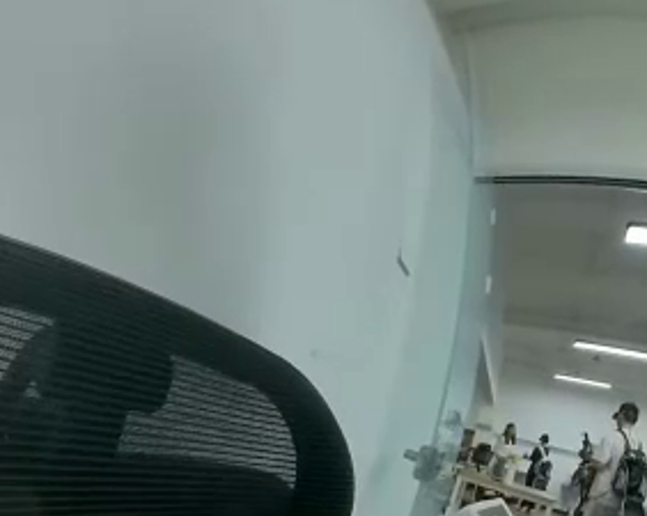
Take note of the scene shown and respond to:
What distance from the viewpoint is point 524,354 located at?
5.90m

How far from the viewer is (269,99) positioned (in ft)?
1.46

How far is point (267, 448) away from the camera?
0.19m

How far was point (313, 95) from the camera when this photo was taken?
21.07 inches

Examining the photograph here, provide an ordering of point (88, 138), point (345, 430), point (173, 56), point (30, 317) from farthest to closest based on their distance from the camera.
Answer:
point (345, 430) > point (173, 56) > point (88, 138) > point (30, 317)

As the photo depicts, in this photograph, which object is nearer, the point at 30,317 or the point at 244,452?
the point at 30,317

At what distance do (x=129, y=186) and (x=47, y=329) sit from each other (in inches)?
7.35

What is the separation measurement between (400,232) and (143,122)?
619 millimetres

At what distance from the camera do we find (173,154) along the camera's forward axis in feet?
1.02

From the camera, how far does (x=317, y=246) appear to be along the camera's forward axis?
0.52m

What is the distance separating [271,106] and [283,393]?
0.37m

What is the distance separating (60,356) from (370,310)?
59.7 centimetres

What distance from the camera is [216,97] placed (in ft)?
1.20

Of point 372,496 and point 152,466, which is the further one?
point 372,496

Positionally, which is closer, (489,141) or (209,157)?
(209,157)

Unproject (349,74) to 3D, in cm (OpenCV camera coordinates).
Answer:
(5.8, -33.3, 65.2)

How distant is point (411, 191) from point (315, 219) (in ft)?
1.49

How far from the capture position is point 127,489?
12.5 cm

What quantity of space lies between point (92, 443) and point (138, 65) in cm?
32.0

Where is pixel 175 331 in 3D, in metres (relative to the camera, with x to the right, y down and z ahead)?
(-0.078, 0.037, 0.170)

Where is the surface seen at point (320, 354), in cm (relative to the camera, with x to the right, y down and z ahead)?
(-0.2, 14.2, 51.3)

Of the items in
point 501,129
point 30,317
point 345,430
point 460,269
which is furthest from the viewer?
point 501,129

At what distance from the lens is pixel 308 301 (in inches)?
19.35
